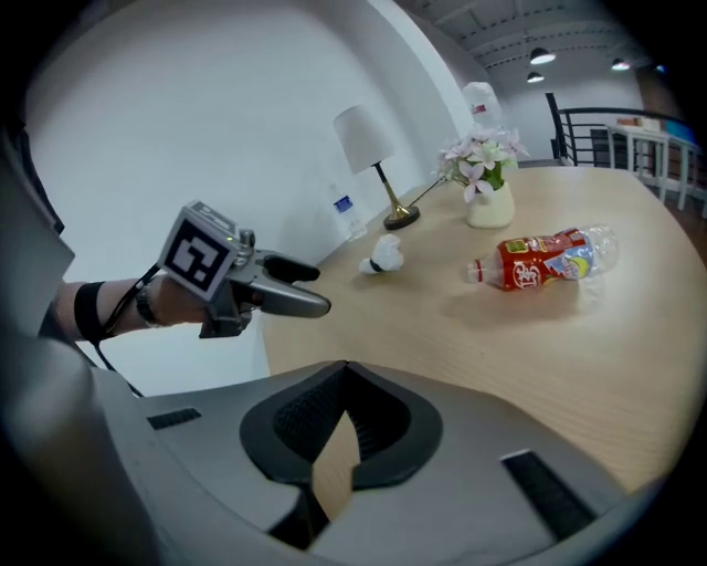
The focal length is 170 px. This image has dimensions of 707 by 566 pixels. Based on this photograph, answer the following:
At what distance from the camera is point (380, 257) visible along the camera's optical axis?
1.120ft

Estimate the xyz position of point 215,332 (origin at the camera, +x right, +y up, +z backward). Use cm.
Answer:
(-17.6, -6.6, -17.6)

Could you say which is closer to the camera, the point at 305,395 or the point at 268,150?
the point at 305,395

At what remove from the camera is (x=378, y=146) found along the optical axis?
0.379 m

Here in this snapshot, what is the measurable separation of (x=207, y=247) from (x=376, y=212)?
0.747m

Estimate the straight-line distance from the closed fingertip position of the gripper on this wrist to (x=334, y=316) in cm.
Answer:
23.9

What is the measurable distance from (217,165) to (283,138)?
25.9 cm

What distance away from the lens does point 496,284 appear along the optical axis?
0.197m

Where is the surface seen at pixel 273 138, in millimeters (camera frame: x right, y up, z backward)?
(-289, 526, -470)

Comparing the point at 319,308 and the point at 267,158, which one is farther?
the point at 267,158

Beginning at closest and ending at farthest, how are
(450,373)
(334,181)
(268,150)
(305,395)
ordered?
(305,395), (450,373), (268,150), (334,181)

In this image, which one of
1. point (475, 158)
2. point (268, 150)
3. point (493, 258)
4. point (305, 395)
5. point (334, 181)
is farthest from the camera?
point (334, 181)

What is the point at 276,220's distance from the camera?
1.783 feet

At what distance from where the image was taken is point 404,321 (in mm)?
243

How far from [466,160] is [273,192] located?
0.574 meters

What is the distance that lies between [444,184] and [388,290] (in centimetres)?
66.2

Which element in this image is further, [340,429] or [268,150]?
[268,150]

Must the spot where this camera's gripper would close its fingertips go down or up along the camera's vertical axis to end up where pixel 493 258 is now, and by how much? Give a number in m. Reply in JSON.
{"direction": "up", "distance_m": 0.083}

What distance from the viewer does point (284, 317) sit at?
0.455 m

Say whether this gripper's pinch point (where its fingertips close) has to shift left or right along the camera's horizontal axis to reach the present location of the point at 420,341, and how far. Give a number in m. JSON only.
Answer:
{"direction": "right", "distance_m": 0.098}

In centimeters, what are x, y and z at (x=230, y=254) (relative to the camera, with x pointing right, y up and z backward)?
(-10.7, 2.3, -12.7)

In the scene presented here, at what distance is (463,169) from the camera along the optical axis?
0.230 m

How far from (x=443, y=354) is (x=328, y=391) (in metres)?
0.154

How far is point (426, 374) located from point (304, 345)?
0.781ft

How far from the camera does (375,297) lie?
0.321 meters

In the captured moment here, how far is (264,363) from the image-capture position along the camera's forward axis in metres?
0.594

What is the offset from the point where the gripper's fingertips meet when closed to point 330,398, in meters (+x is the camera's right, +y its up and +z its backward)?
(-0.005, -0.016, 0.021)
